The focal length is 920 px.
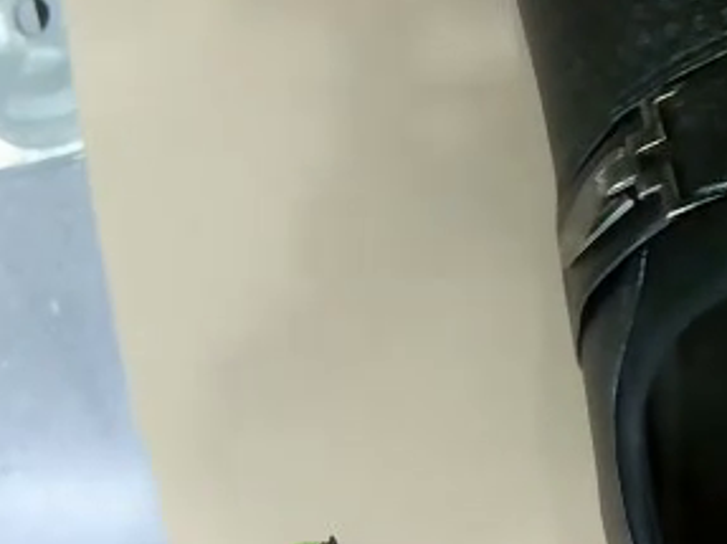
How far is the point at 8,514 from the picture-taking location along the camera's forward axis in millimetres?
1462

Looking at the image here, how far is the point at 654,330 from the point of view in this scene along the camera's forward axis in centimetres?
14.5

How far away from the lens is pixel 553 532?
26.1cm

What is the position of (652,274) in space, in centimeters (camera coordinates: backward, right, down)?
(-14.6, 4.7, 0.0)

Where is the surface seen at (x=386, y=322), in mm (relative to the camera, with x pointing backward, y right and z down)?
(-247, 6, 14)

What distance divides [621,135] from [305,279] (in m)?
0.11

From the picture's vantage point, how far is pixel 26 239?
4.169 ft

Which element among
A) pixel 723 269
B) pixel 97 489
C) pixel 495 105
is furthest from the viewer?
pixel 97 489

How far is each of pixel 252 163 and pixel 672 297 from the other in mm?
129

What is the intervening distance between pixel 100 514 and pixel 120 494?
0.208ft

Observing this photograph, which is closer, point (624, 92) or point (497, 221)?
point (624, 92)

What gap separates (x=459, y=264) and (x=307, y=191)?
0.04 meters

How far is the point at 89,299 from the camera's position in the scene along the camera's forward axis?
1.28 meters

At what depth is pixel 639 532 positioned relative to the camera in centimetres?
16.8

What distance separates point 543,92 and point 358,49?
54mm

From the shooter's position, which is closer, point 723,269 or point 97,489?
point 723,269

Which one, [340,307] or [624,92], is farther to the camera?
[340,307]

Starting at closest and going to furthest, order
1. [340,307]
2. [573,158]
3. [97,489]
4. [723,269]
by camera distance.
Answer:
1. [723,269]
2. [573,158]
3. [340,307]
4. [97,489]

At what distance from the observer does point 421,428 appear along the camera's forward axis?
10.08 inches

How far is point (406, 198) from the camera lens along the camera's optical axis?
0.770 ft

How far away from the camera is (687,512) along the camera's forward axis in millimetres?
181

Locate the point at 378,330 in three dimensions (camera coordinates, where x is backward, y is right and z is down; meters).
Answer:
(-0.248, 0.004, 0.016)

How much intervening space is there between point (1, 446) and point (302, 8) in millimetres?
1369
